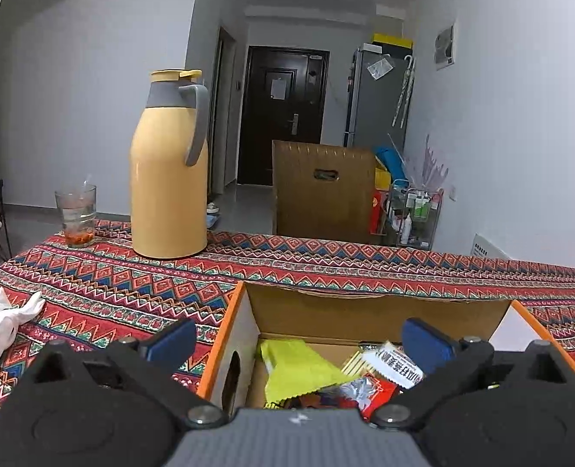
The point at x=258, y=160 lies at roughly 4.7 m from the camera.
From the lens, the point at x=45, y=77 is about 2.3 m away.
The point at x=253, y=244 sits 0.6 m from the camera.
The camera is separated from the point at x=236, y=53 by 3.7 m.
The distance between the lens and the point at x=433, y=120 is 2.1 m.
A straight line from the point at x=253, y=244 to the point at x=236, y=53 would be 4.0 m long.
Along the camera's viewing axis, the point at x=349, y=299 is 0.3 m out.
